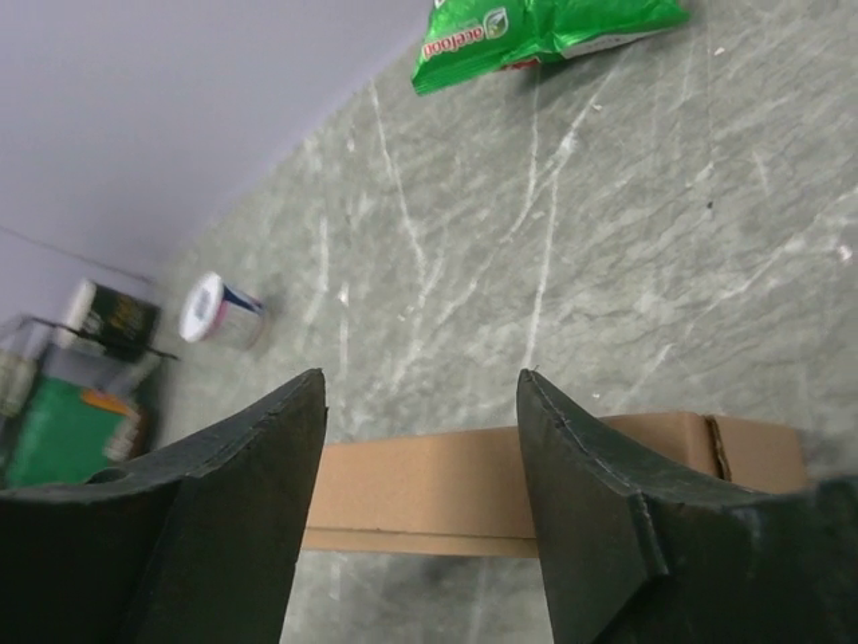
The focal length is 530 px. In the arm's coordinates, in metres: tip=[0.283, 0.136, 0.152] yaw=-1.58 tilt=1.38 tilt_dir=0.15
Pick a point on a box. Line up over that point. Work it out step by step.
Box: pixel (443, 493)
Spot straight below the gripper: (641, 462)
Gap right in the image ≈ -0.010 m
Gap up in the image ≈ -0.026 m
Image right, in the arm's axes = (cos(yaw), sin(yaw)) = (cos(-1.58), sin(-1.58)) = (-0.009, -1.000)
Image up, in the arm's axes = (-sin(yaw), cos(yaw)) = (1.000, -0.009)
Move = gap right * image right + gap up * image up = -0.010 * (-0.009, -1.000) + (-0.026) * (1.000, -0.009) = (-0.026, 0.010) m
New position = tip + move = (0.283, 0.136) + (-0.026, 0.010) = (0.257, 0.146) m
Distance to move = sqrt((-0.026)^2 + 0.010^2) = 0.028 m
Already lined up (within 0.02 m)? 0.028 >= 0.02, so no
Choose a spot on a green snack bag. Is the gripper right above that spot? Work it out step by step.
Green snack bag: pixel (475, 36)
Spot straight below the gripper: (641, 462)
Gap right in the image ≈ -0.040 m
Gap up in the image ≈ 0.277 m
Image right, in the arm's axes = (cos(yaw), sin(yaw)) = (cos(-1.58), sin(-1.58)) = (-0.009, -1.000)
Image up, in the arm's axes = (-sin(yaw), cos(yaw)) = (1.000, -0.009)
Move = gap right * image right + gap up * image up = -0.040 * (-0.009, -1.000) + 0.277 * (1.000, -0.009) = (0.277, 0.038) m
New position = tip + move = (0.283, 0.136) + (0.277, 0.038) = (0.560, 0.174) m
Distance to move = sqrt(0.277^2 + 0.038^2) = 0.280 m
Lined up (within 0.02 m)? 0.280 >= 0.02, so no
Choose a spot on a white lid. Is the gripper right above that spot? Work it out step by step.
White lid: pixel (201, 307)
Spot straight below the gripper: (641, 462)
Gap right in the image ≈ -0.396 m
Gap up in the image ≈ 0.191 m
Image right, in the arm's axes = (cos(yaw), sin(yaw)) = (cos(-1.58), sin(-1.58)) = (-0.009, -1.000)
Image up, in the arm's axes = (-sin(yaw), cos(yaw)) = (1.000, -0.009)
Move = gap right * image right + gap up * image up = -0.396 * (-0.009, -1.000) + 0.191 * (1.000, -0.009) = (0.195, 0.394) m
New position = tip + move = (0.283, 0.136) + (0.195, 0.394) = (0.478, 0.530) m
Distance to move = sqrt(0.195^2 + 0.394^2) = 0.440 m
Lined up (within 0.02 m)? 0.440 >= 0.02, so no
